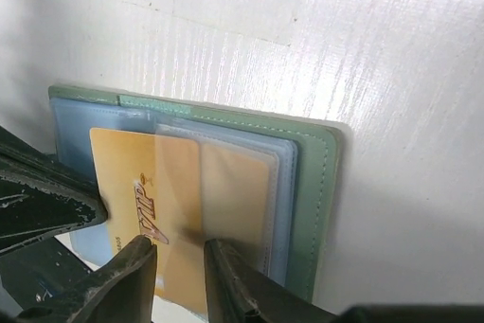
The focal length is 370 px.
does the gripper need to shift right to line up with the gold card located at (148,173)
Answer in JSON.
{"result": false}

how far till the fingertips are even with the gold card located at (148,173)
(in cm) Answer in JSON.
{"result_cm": 3.0}

